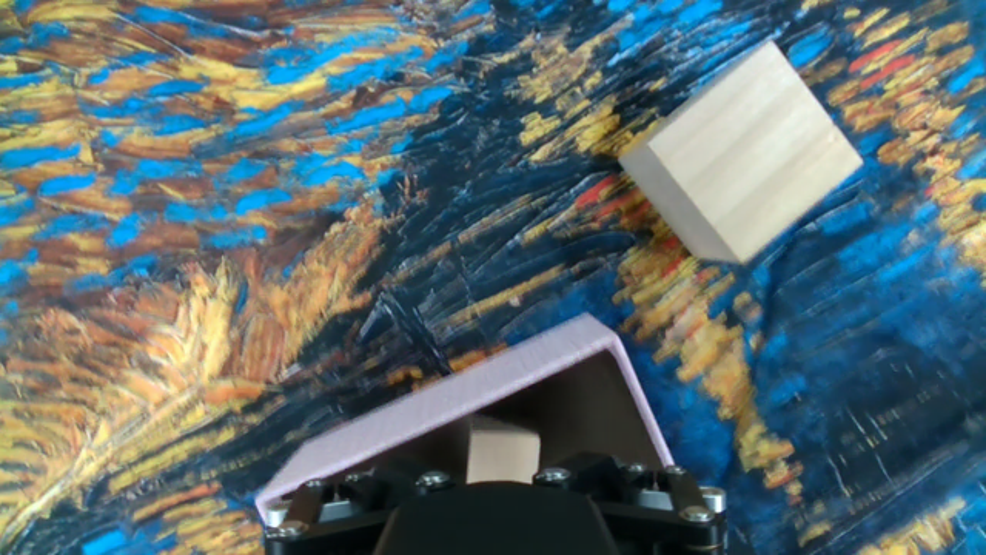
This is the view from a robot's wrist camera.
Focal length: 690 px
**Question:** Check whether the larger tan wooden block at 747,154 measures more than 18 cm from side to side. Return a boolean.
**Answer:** false

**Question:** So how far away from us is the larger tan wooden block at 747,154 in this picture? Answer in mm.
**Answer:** about 267 mm

